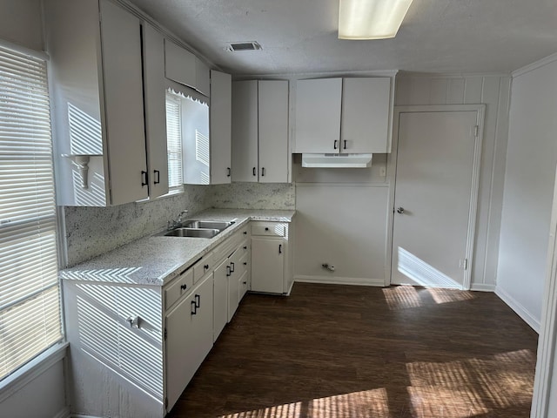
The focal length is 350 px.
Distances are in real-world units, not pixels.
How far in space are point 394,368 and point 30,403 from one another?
7.48 feet

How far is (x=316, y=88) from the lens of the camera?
12.4 ft

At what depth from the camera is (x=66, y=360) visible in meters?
2.02

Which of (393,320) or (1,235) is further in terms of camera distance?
(393,320)

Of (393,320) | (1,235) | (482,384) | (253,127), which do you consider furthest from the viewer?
(253,127)

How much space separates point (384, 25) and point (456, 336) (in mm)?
2598

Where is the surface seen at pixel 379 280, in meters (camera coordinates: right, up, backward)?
(1.23, -0.87, -4.23)

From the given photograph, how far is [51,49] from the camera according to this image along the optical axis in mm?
1801

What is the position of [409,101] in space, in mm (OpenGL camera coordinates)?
(1480, 1214, -3932)

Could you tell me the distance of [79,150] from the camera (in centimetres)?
186

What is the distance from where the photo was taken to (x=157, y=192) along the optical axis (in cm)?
245

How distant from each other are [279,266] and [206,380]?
5.25 ft

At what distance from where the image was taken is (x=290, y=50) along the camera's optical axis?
297 cm

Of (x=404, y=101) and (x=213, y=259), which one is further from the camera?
(x=404, y=101)

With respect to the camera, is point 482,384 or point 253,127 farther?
point 253,127

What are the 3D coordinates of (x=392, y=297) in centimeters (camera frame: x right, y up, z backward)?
(128, -99, -389)

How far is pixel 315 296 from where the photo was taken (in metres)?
3.92

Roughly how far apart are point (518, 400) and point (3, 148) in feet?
10.7

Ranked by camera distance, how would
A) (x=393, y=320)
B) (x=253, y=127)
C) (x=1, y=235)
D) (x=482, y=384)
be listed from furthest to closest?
(x=253, y=127) > (x=393, y=320) > (x=482, y=384) > (x=1, y=235)

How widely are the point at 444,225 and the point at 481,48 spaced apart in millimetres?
1924

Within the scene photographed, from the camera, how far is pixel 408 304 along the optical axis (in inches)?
146

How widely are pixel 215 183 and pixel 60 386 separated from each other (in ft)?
6.85

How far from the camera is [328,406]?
2.19 meters
